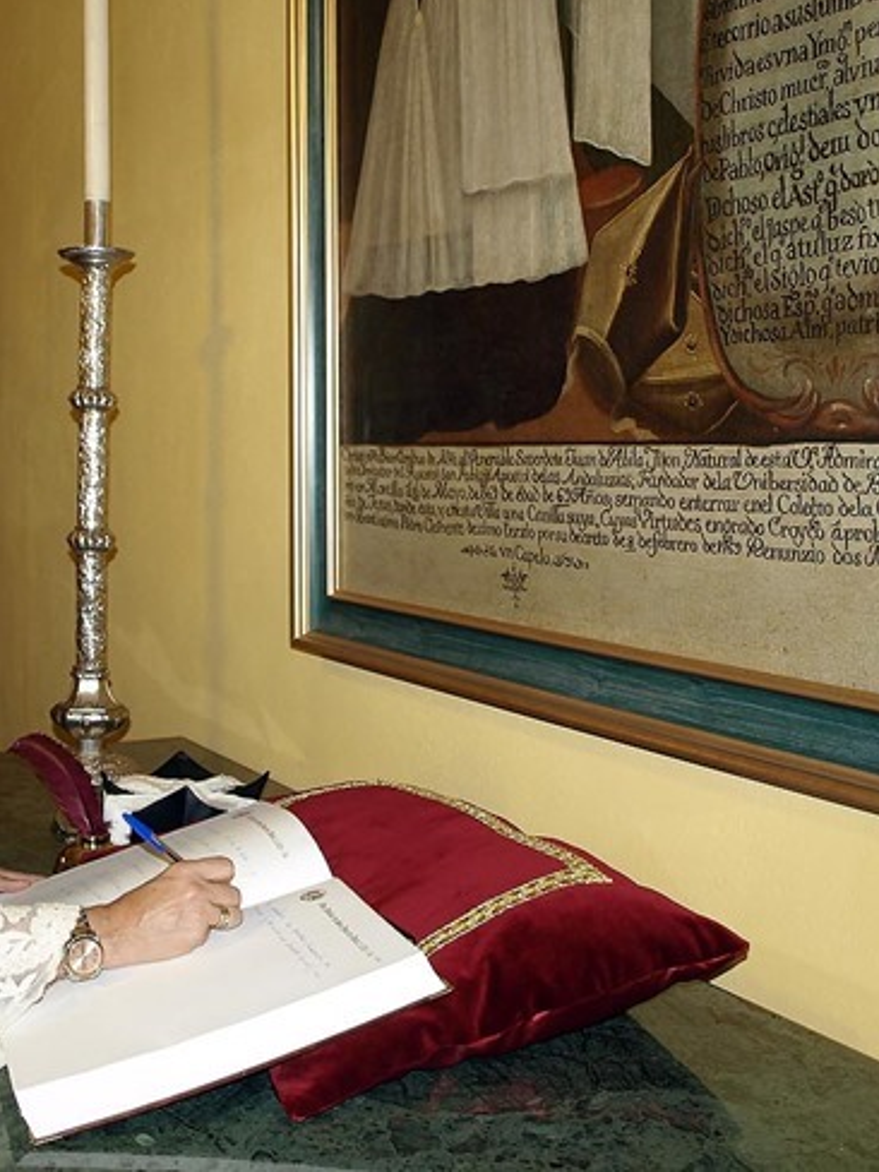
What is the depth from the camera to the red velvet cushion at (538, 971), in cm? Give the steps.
Opposite edges: (274, 1094), (746, 941)
Real span across the line of sight ≈ 36.6 cm
Span in the image = √((746 − 274)² + (1094 − 941)²) = 496 px
Focal length ≈ 1420 px
Distance = focal length × real span ÷ span in the image = 1420 × 36.6 ÷ 496 = 104.8 cm
